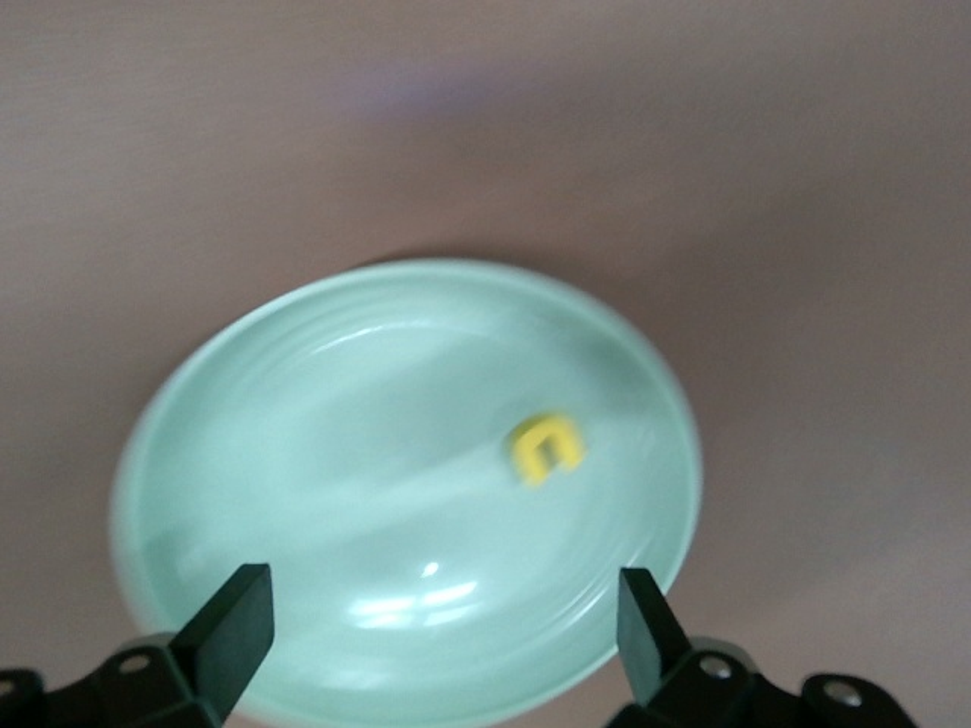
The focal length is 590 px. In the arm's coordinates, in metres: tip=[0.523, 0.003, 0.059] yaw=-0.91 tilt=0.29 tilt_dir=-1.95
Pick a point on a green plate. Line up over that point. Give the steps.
Green plate: at (446, 443)
Spot straight below the gripper: (434, 470)
Error right in the picture ~ 0.005 m
Error up in the picture ~ 0.011 m
Picture right, in the arm's axes = (cos(yaw), sin(yaw)) = (cos(-0.91), sin(-0.91)) = (0.614, -0.790)
Picture up, in the arm's axes = (-sin(yaw), cos(yaw)) = (0.790, 0.614)
Move = error right * picture right + error up * picture up = 0.005 * (0.614, -0.790) + 0.011 * (0.790, 0.614) = (0.012, 0.003) m
New position = tip + move = (0.523, 0.003) + (0.012, 0.003) = (0.535, 0.006) m
Length of the move = sqrt(0.012**2 + 0.003**2) = 0.012 m
Lined up before the move (within 0.02 m)? 0.012 < 0.02, so yes
